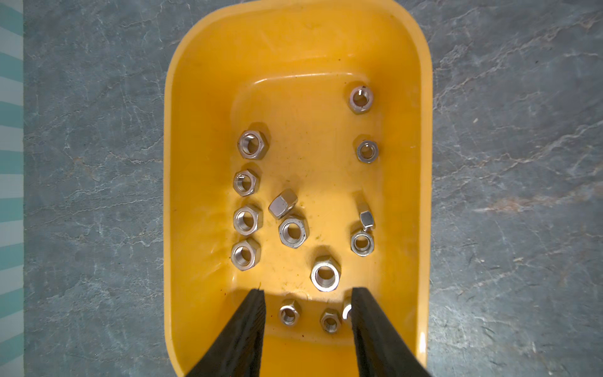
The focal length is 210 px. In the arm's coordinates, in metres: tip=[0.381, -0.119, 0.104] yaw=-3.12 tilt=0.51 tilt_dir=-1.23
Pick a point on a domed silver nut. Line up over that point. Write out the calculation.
Domed silver nut: pixel (246, 252)
Where the gripper would land: (321, 245)
Offset right in the picture ≈ -0.070 m
Offset up in the picture ≈ -0.008 m
Picture right, in the arm's axes = (cos(yaw), sin(yaw)) = (cos(-3.12), sin(-3.12)) = (-1.000, -0.022)
Picture up, in the arm's axes = (-sin(yaw), cos(yaw)) = (0.022, -1.000)
Move = offset right * picture right + offset up * picture up = -0.070 * (-1.000, -0.022) + (-0.008) * (0.022, -1.000) = (0.070, 0.010) m
Goal = tip + move = (0.381, -0.119) + (0.070, 0.010) = (0.451, -0.109) m
Distance to move = sqrt(0.070^2 + 0.010^2) = 0.071 m
Lined up already (within 0.02 m)? 0.071 >= 0.02, so no
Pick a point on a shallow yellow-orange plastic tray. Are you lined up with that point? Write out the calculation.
Shallow yellow-orange plastic tray: pixel (268, 64)
Where the gripper would land: (321, 245)
Offset right in the picture ≈ -0.042 m
Offset up in the picture ≈ 0.145 m
Picture right, in the arm's axes = (cos(yaw), sin(yaw)) = (cos(-3.12), sin(-3.12)) = (-1.000, -0.022)
Picture up, in the arm's axes = (-sin(yaw), cos(yaw)) = (0.022, -1.000)
Move = offset right * picture right + offset up * picture up = -0.042 * (-1.000, -0.022) + 0.145 * (0.022, -1.000) = (0.045, -0.144) m
Goal = tip + move = (0.381, -0.119) + (0.045, -0.144) = (0.426, -0.263) m
Distance to move = sqrt(0.045^2 + (-0.144)^2) = 0.151 m
Lined up (within 0.02 m)? 0.151 >= 0.02, so no
